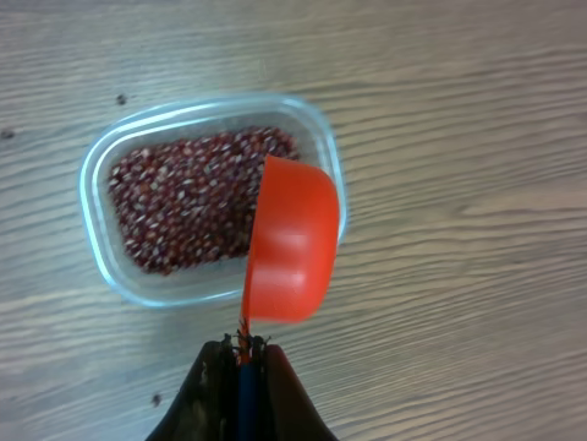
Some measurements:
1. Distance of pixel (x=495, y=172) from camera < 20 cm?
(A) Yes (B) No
(B)
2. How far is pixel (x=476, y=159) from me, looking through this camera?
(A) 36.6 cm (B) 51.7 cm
(A)
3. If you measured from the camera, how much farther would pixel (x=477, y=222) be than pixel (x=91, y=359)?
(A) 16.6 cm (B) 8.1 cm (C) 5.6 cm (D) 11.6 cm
(B)
